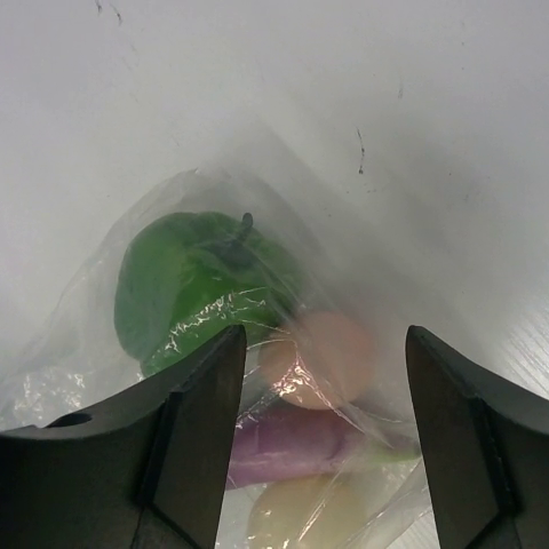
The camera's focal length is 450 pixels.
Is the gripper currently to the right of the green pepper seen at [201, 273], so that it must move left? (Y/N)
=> Y
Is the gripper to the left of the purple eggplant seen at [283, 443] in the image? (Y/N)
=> N
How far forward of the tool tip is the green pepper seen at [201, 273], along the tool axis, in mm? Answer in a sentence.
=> The along-axis distance from the fingertips to the green pepper seen at [201, 273] works out to 39 millimetres.
